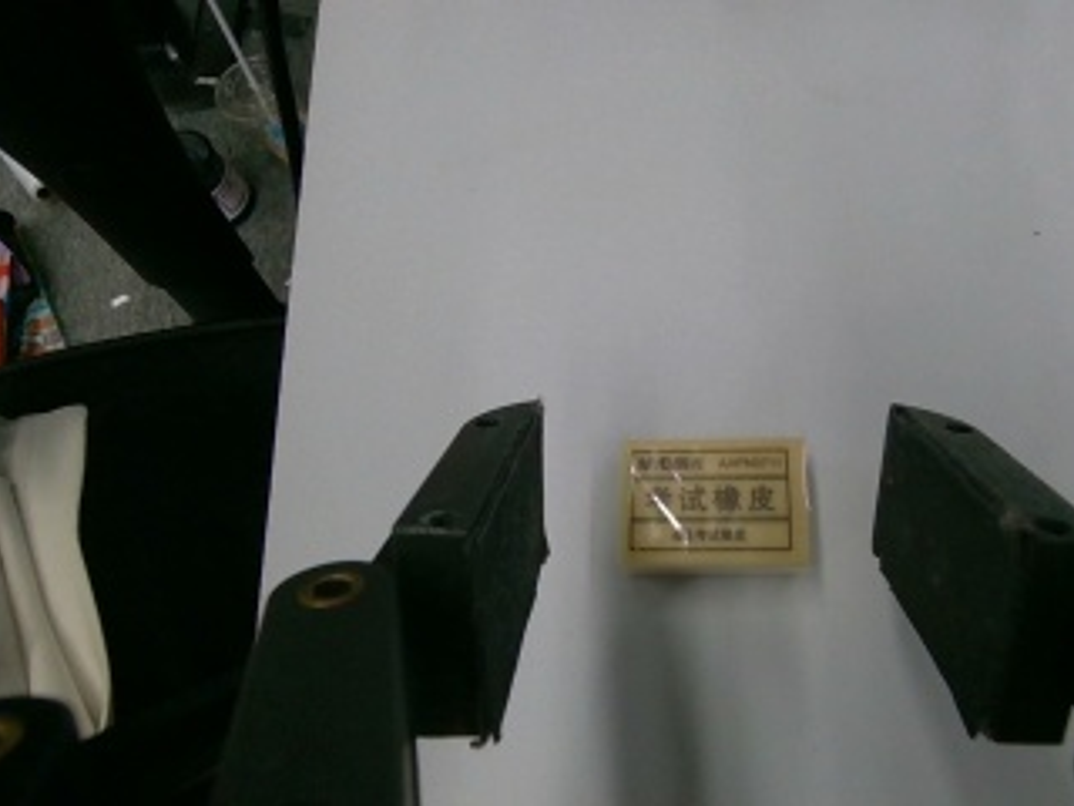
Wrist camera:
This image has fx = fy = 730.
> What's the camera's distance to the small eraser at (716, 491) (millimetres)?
126 mm
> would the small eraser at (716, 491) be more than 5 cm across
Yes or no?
no
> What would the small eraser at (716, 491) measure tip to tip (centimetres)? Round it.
3 cm
